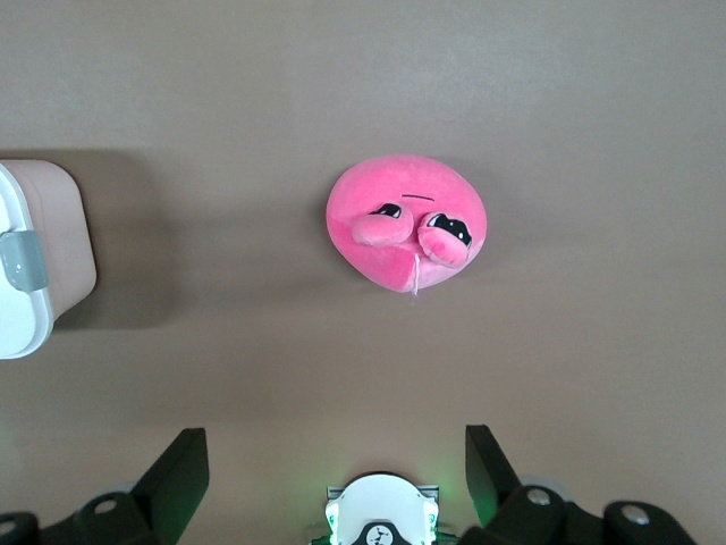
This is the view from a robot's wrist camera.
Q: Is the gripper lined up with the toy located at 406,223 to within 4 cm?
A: No.
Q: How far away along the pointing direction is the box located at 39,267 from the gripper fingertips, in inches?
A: Projected onto the approach axis, the distance from the fingertips to the box located at 39,267 comes to 11.8 in.
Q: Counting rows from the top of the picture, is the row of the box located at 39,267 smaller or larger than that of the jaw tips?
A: The row number is smaller for the box located at 39,267.
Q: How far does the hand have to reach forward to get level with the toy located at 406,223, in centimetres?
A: Counting only the direction the gripper points, the toy located at 406,223 is ahead of the jaw tips by 25.9 cm.
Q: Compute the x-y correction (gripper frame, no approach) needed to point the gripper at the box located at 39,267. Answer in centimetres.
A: In the gripper's own frame, pointing the fingers straight at the box located at 39,267 calls for a shift of 32.8 cm left and 3.3 cm up.
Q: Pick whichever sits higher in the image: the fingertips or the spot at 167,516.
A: The fingertips are higher in the image.
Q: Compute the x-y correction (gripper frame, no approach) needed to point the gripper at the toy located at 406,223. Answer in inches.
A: To center the toy located at 406,223 on the tool axis, the gripper moves 2.0 in right and 3.1 in up.
